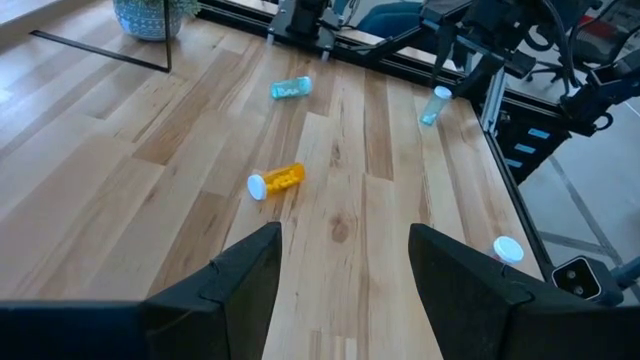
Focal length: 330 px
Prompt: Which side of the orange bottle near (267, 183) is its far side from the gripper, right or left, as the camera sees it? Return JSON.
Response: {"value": "left"}

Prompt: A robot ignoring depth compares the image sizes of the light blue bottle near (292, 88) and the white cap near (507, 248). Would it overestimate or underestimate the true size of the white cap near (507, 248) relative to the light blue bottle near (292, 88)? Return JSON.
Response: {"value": "overestimate"}

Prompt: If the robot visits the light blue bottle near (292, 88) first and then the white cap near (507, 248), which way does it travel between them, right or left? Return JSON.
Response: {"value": "right"}

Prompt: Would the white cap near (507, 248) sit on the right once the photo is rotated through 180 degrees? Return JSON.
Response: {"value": "no"}

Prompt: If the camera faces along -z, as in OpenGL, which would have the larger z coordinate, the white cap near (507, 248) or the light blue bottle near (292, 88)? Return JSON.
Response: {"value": "the white cap"}

